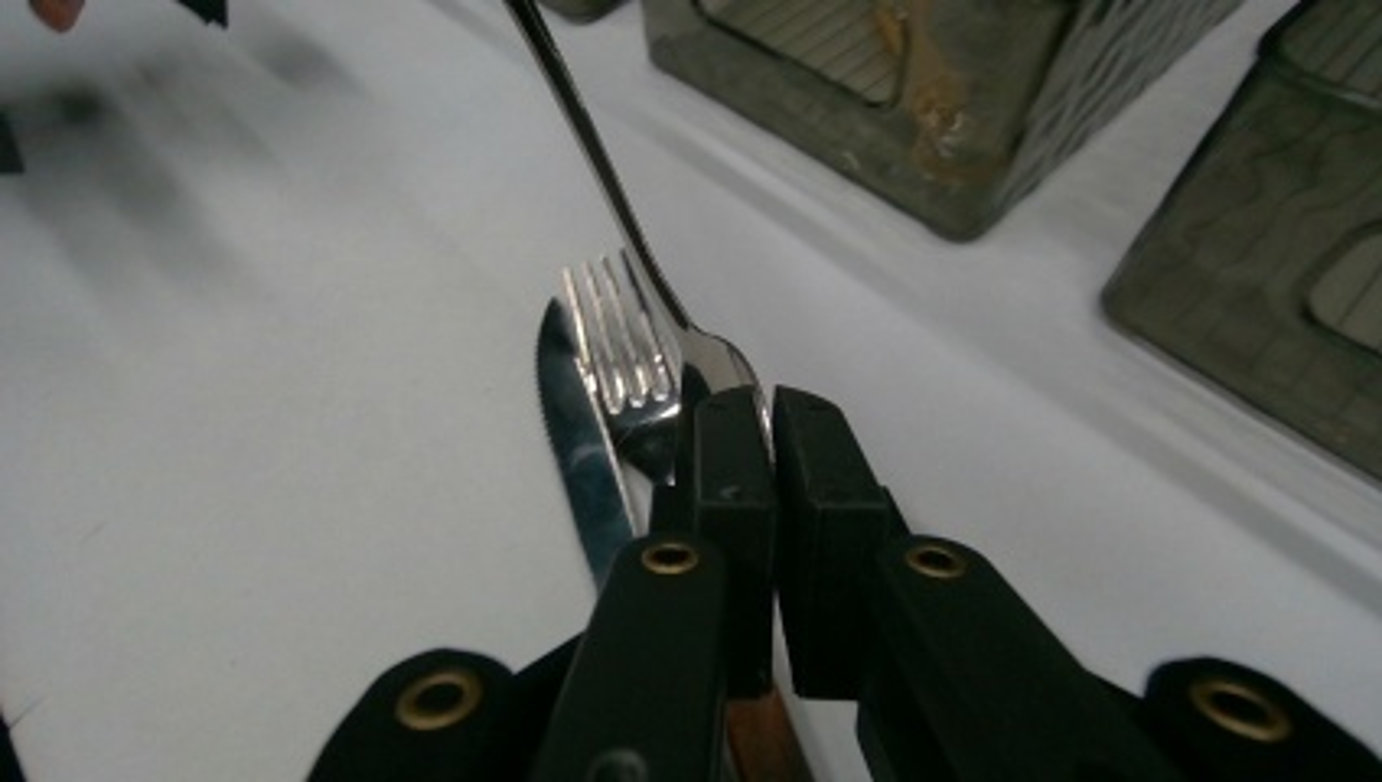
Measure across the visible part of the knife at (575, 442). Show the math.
True span ~ 1.4 cm
Edges: (555, 449), (605, 434)
Span in pixels = sqrt((605 - 555)**2 + (449 - 434)**2) = 52 px
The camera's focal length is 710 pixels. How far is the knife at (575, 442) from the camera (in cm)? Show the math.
Depth = focal length * true span / span in pixels = 710 * 1.4 / 52 = 19.1 cm
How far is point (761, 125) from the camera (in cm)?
24.7
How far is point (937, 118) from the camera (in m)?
0.191
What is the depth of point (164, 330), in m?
0.221
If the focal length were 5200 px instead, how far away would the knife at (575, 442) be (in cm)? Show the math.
Depth = focal length * true span / span in pixels = 5200 * 1.4 / 52 = 140.0 cm
